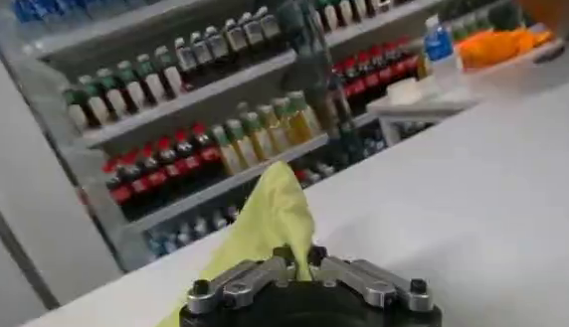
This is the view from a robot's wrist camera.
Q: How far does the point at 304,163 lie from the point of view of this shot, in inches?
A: 62 in.
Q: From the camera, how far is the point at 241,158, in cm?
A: 133 cm.
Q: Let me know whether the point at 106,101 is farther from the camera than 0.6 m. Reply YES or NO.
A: YES.
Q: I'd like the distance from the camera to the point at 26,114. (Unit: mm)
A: 1622 mm.
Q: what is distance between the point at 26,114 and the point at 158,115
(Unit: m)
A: 0.91 m.
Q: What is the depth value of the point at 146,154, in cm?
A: 125 cm.
